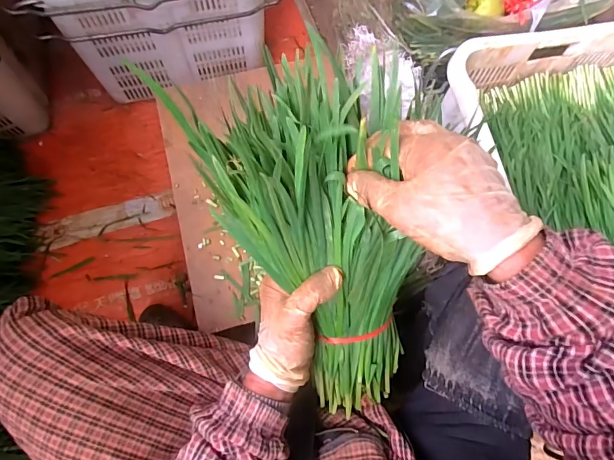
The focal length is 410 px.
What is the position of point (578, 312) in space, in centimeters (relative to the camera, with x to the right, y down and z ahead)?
(15.2, 4.6, 23.1)

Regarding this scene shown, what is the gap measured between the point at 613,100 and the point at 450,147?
0.662m

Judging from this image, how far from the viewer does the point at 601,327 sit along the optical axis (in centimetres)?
22.7

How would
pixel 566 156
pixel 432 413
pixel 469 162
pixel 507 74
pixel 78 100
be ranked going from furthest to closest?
pixel 78 100 > pixel 507 74 > pixel 566 156 > pixel 432 413 > pixel 469 162

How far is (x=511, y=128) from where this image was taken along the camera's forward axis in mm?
695

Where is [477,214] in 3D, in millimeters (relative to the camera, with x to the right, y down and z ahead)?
(103, -9, 250)

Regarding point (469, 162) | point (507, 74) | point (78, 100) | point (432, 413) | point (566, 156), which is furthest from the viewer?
point (78, 100)

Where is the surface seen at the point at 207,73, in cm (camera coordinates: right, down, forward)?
(-21.0, -33.2, 87.4)

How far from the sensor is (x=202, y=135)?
0.893ft

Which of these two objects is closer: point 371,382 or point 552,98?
point 371,382

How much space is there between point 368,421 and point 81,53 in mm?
773

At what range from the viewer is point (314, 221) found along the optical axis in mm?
318

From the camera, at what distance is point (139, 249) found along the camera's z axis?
2.600ft

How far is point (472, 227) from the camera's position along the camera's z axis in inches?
9.83

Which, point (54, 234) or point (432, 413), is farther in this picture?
point (54, 234)

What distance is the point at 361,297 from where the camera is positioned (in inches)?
14.37

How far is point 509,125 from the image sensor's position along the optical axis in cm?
69.8

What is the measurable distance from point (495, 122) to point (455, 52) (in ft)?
0.446

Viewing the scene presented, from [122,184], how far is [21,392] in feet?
1.716

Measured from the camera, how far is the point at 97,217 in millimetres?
778

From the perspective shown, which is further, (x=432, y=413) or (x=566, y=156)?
(x=566, y=156)

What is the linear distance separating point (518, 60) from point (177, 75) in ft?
2.080

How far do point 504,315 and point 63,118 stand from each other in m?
0.883
